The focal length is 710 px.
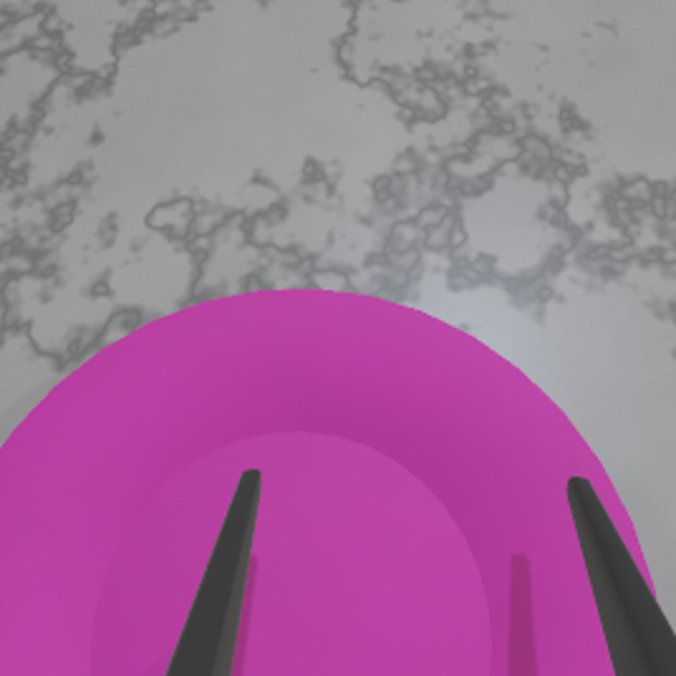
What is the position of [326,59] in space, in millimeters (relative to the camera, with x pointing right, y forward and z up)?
(-4, 240, 96)

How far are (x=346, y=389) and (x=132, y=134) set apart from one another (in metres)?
0.115

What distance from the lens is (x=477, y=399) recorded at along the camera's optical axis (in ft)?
0.619

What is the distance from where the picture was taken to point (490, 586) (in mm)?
182

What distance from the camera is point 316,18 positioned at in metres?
0.246

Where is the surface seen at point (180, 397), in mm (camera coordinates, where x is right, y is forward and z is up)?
(-42, 195, -16)

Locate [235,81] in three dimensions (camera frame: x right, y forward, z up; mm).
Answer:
(-35, 239, 87)

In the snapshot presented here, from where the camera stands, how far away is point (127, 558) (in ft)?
0.621

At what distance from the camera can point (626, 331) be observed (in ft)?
0.673

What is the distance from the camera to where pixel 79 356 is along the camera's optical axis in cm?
21.1

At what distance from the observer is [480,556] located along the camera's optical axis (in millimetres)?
184

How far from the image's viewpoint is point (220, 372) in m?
0.196

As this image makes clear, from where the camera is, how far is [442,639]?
0.179 m

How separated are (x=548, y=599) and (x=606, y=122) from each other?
14.7 cm
